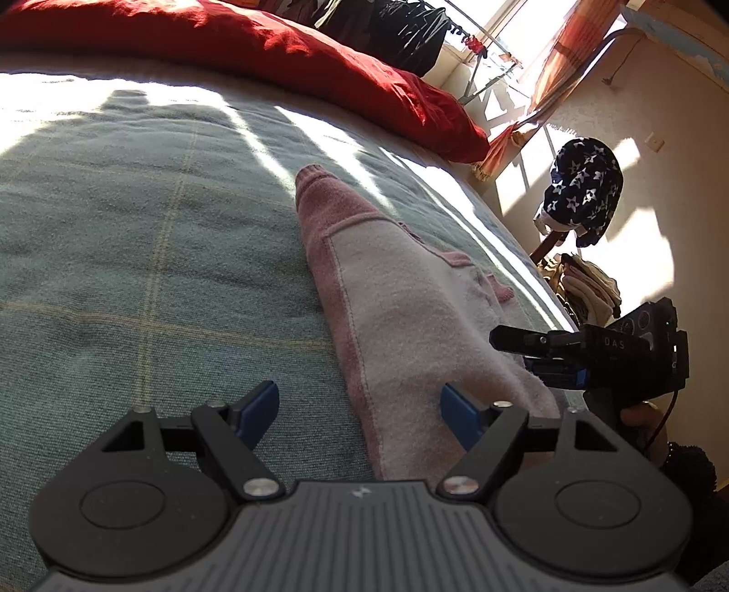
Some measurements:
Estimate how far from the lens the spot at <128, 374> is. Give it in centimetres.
Roughly 13 centimetres.

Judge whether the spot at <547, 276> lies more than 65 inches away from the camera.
no

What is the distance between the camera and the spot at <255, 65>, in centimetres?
About 52 centimetres.

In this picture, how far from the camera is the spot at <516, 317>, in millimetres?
That's 365 millimetres.

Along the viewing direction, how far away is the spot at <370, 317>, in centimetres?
Depth: 19 centimetres.

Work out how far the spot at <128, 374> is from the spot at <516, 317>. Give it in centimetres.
Around 37 centimetres, point to point.

